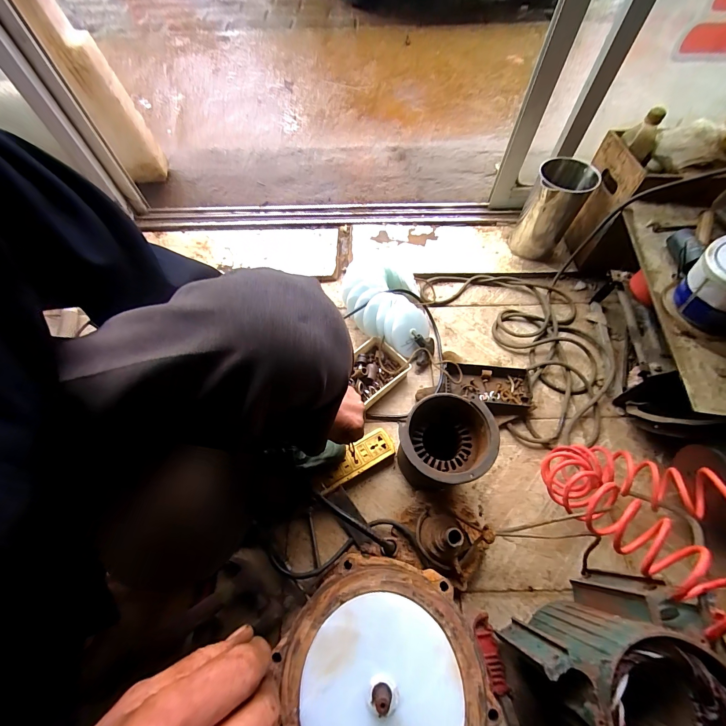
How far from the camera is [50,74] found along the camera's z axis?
709 mm

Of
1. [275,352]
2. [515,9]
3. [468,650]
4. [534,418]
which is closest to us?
[275,352]

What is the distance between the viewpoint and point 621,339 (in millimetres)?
794

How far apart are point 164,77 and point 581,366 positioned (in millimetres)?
1911

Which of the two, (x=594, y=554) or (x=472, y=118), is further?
(x=472, y=118)

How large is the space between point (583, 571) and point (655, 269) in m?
0.557

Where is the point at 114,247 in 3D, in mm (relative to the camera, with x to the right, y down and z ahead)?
(-211, -98, 278)

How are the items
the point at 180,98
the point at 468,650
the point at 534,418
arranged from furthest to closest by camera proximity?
the point at 180,98 > the point at 534,418 > the point at 468,650

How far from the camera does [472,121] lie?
3.657 ft

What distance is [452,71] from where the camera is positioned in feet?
4.281

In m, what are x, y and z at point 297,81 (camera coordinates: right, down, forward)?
(-0.260, -1.113, 1.295)

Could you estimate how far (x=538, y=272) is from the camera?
885 mm

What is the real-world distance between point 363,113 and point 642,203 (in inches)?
35.47

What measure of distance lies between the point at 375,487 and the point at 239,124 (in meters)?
1.269

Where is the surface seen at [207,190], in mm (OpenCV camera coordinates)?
(-505, -559, 1060)

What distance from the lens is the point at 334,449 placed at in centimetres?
60.2

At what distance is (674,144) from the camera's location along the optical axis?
0.695m

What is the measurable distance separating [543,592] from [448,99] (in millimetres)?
1488

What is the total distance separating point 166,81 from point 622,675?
84.31 inches

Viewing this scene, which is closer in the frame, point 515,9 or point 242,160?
point 242,160

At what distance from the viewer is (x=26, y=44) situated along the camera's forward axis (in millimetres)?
668

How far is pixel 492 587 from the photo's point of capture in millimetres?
565

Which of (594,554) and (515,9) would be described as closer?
(594,554)
